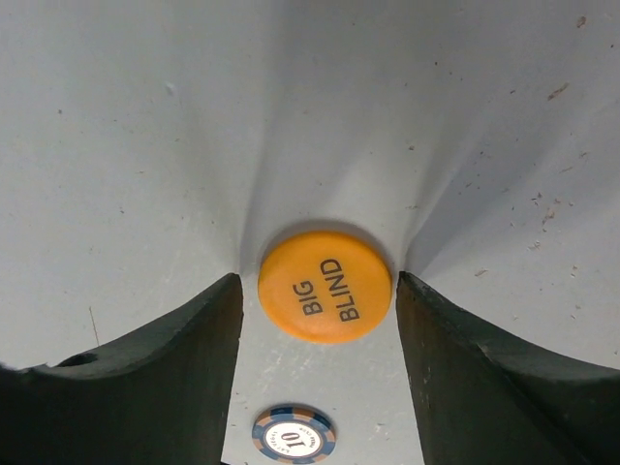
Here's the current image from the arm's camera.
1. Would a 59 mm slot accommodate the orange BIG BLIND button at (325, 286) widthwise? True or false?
True.
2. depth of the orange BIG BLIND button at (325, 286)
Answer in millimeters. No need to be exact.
146 mm.
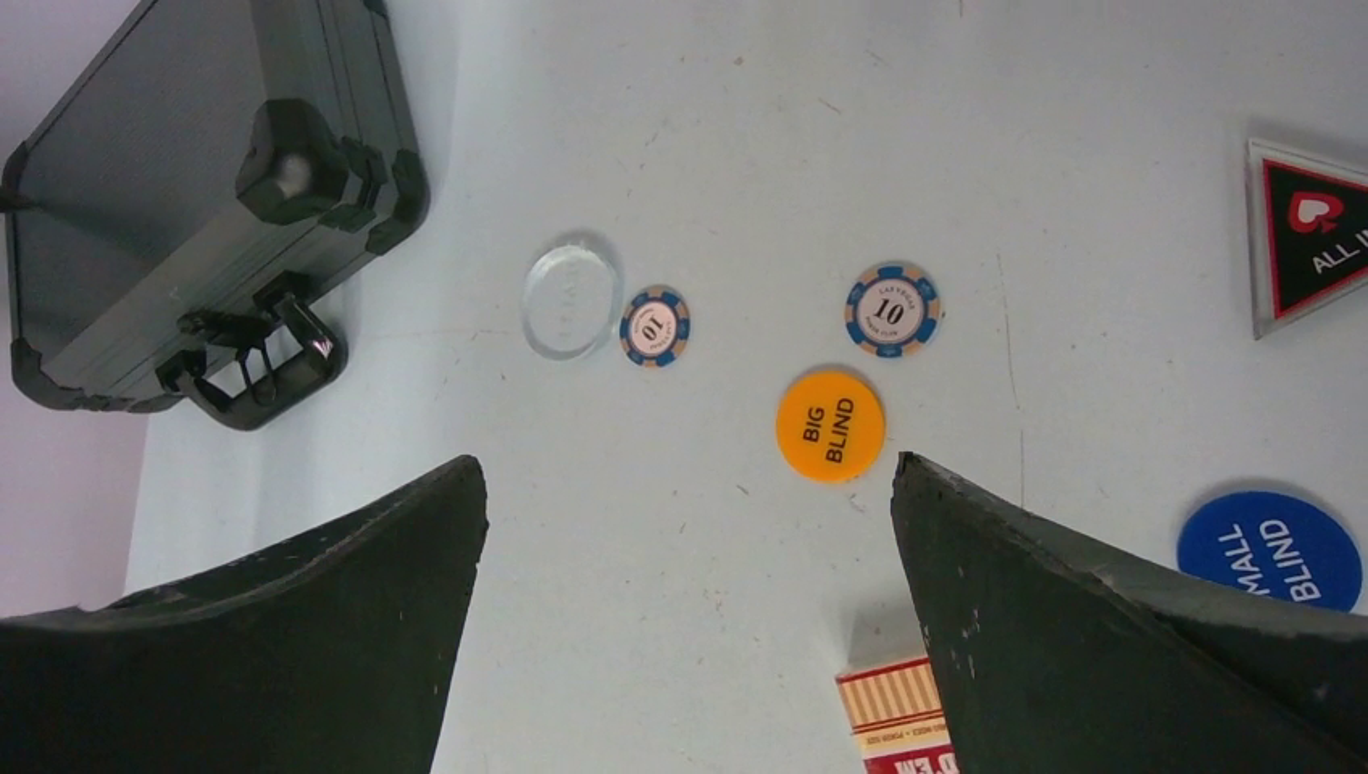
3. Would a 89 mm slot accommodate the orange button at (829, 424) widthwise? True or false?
True.
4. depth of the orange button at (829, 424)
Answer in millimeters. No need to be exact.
309 mm.
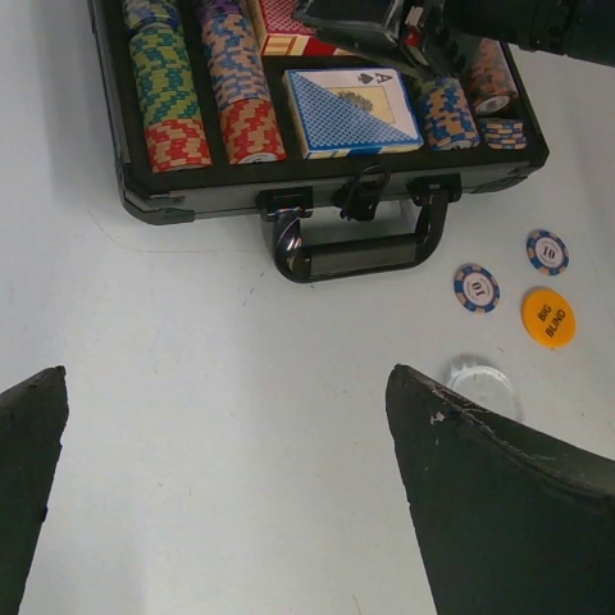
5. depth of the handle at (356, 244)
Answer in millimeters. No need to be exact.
404 mm.
